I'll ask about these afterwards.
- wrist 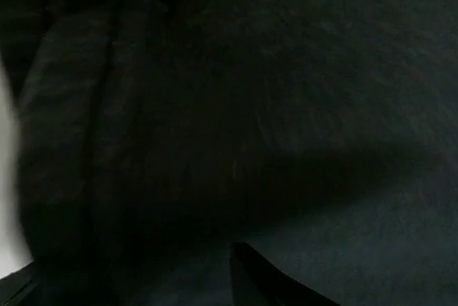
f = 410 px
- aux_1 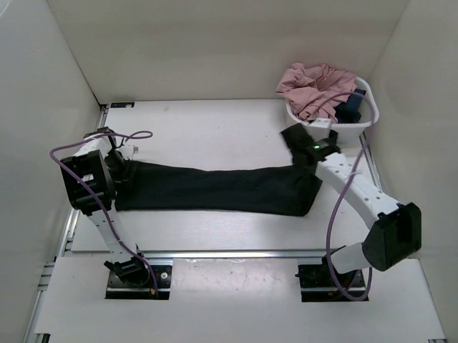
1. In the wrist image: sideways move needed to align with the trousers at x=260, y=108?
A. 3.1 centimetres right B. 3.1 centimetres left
A.
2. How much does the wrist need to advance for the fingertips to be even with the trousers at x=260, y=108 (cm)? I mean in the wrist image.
1.1 centimetres
